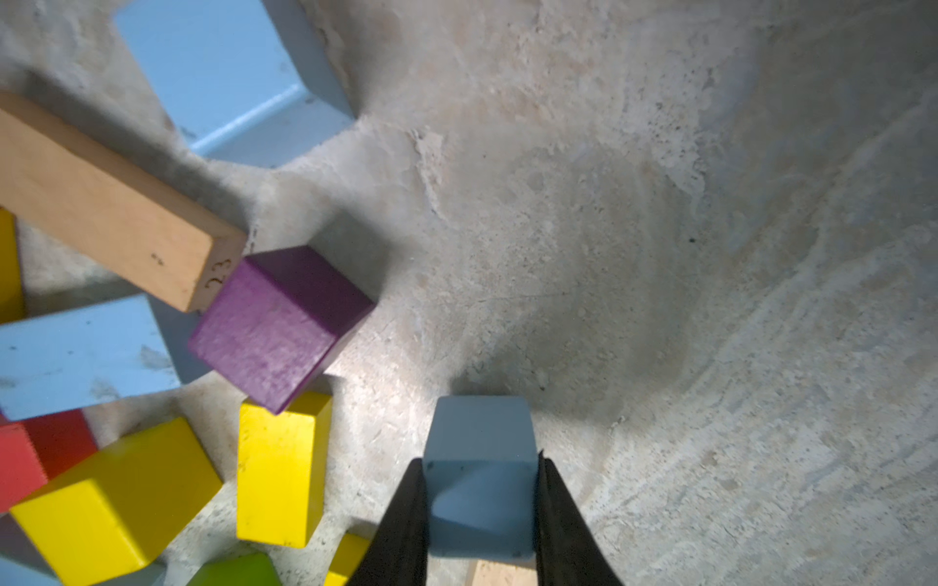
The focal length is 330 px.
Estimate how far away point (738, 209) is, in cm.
10.5
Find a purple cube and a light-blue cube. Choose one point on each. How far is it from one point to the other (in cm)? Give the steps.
Purple cube: at (281, 320), depth ≈ 8.3 cm
Light-blue cube: at (480, 452), depth ≈ 8.4 cm
Gap across the image ≈ 5.9 cm
Depth gap = 8.4 - 8.3 = 0.1 cm
Distance = √(gap across the image² + depth gap²) = √(5.9² + 0.1²) = 5.9 cm
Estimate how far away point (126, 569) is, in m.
0.097
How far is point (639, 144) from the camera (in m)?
0.101
